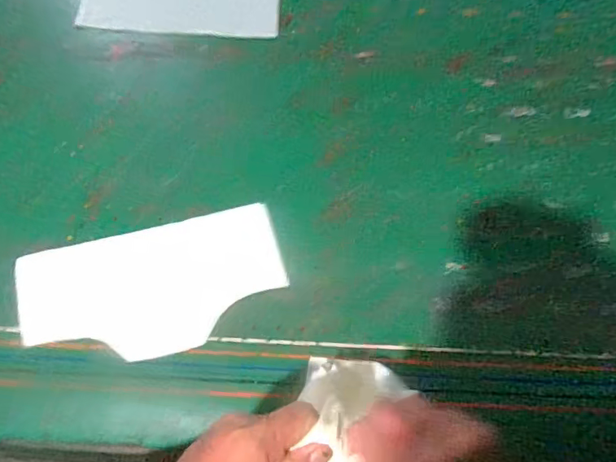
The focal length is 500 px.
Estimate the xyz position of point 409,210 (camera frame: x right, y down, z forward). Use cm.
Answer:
(13.0, -2.5, 66.9)

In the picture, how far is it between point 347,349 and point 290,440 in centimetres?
28.4

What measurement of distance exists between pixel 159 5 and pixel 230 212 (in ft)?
1.40

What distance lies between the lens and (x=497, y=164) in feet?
2.39

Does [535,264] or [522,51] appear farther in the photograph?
[522,51]

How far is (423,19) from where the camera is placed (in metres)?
0.86

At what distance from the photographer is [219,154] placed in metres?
0.70

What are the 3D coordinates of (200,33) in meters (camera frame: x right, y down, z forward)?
(-0.179, -0.321, 0.831)

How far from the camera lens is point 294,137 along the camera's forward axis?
72.3 centimetres

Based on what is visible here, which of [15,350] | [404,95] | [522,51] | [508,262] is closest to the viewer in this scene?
[15,350]

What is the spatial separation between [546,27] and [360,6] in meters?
0.30

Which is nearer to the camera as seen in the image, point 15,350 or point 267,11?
point 15,350

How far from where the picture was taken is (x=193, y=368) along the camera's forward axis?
1.900 ft

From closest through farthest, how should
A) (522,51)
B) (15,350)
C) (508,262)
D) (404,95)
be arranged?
(15,350)
(508,262)
(404,95)
(522,51)

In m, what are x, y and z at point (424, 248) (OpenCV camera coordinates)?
(0.147, 0.024, 0.658)

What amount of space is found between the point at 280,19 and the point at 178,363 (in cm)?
58.5

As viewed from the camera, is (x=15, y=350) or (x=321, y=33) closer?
(x=15, y=350)

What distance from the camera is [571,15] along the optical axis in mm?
881

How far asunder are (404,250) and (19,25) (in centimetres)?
71.5

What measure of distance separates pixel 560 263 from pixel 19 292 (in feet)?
2.23

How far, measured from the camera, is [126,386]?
0.56 m

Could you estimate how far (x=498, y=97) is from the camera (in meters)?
0.77

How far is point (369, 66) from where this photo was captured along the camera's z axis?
79.5 cm
